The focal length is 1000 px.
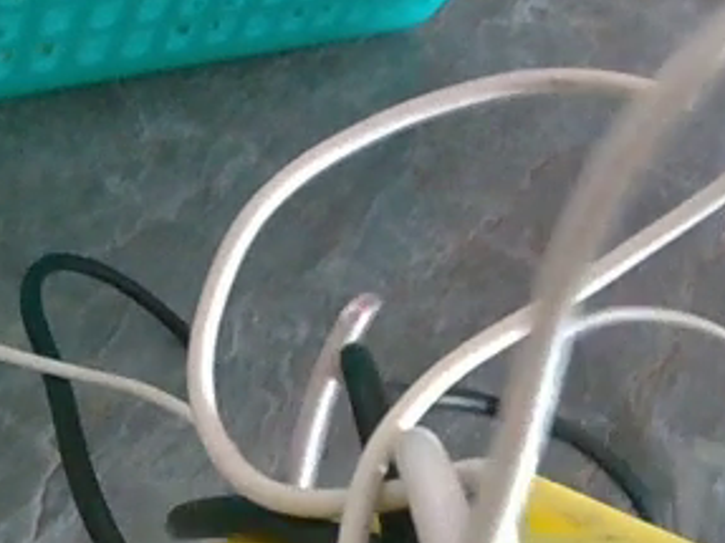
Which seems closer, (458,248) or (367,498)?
(367,498)

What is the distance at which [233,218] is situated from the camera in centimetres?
23.1

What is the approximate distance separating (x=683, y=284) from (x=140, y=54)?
0.152m

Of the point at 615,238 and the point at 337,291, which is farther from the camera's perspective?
the point at 615,238

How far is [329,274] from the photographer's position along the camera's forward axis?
0.756 feet

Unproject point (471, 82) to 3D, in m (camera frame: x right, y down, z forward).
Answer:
(0.031, -0.055, 0.281)

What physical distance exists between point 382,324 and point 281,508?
5.58 inches

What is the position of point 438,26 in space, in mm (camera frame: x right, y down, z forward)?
(24, -76, 300)

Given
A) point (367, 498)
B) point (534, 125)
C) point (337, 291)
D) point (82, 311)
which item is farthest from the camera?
point (534, 125)

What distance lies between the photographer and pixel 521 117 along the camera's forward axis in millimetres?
286

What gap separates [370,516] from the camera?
8.3 centimetres

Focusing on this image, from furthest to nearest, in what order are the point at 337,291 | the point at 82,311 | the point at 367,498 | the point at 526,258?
1. the point at 526,258
2. the point at 337,291
3. the point at 82,311
4. the point at 367,498

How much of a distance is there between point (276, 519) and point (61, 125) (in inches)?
6.67

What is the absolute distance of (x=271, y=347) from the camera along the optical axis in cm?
21.5

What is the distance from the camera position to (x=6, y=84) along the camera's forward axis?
0.218 m

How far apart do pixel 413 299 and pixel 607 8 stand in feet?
0.528

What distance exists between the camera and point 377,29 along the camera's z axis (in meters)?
0.277

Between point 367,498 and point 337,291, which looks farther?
point 337,291

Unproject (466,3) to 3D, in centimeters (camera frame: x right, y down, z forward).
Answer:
(3.4, -8.6, 31.3)

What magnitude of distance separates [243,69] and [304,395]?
0.328 feet

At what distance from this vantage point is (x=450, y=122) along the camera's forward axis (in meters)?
0.276

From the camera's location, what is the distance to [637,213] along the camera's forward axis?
0.278 metres

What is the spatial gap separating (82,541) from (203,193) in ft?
0.277
